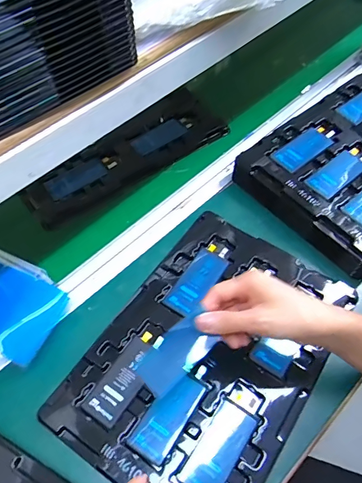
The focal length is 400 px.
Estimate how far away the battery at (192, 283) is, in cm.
51.7
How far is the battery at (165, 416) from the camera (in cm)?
43.8
